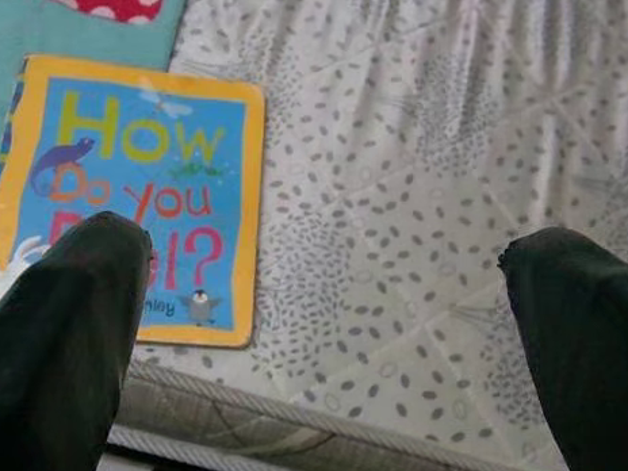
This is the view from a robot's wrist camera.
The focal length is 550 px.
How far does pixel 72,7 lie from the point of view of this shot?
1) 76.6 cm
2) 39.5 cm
2)
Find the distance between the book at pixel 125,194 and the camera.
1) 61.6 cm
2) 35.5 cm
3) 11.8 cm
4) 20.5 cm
2)
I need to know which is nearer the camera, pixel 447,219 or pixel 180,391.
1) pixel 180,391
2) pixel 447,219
1)
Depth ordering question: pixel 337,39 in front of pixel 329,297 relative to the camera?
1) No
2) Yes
1)
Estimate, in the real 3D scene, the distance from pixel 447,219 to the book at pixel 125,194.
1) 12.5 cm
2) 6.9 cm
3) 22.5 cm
3)
